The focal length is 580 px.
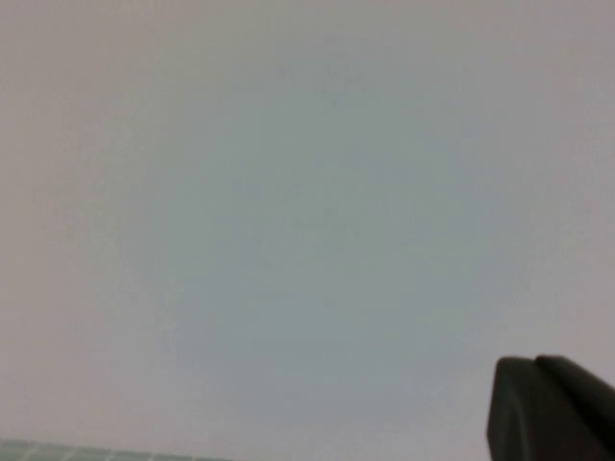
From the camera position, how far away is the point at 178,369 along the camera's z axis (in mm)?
575

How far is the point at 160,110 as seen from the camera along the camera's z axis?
496 millimetres

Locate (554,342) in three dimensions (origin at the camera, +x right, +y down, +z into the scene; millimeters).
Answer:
(231, 95, 526)

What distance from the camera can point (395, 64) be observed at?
462 mm

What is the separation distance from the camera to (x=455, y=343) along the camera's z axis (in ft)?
1.764

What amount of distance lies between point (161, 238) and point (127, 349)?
0.123 meters

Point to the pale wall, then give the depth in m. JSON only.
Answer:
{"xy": [287, 193], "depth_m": 0.509}

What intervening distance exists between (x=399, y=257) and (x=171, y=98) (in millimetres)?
241

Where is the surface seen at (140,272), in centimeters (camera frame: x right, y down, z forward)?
(-15.1, 3.4, 55.2)

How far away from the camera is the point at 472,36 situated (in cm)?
45.0

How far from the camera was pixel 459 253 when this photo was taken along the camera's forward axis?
1.674ft

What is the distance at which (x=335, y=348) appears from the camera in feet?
1.805

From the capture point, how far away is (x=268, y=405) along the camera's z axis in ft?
1.888

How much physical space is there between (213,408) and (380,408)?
0.166 metres

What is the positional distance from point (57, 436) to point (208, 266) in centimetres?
25.5
